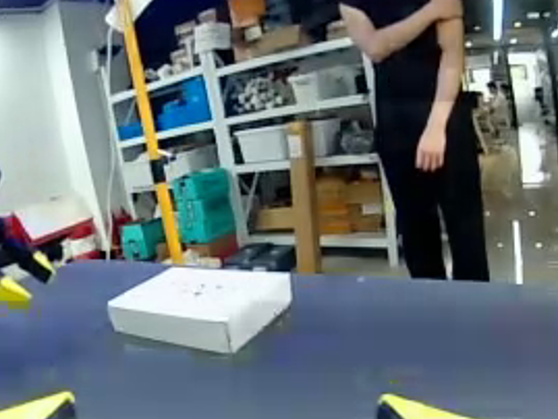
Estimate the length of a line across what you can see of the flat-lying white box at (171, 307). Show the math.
Real size: about 22.2 cm
Edge pixels: (108, 304), (278, 314)
Size in the image = sqrt((278 - 108)^2 + (314 - 304)^2) = 170 px
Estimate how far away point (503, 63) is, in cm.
427.1
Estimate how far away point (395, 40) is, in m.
1.212
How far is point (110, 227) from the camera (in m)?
3.895
